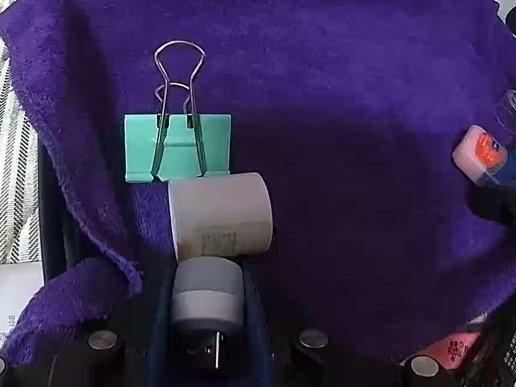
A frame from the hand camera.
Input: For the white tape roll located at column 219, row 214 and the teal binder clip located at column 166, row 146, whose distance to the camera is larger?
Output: the teal binder clip
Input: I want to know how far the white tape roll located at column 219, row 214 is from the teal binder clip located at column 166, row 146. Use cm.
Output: about 4.0 cm
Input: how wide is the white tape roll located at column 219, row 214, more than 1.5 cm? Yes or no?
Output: yes
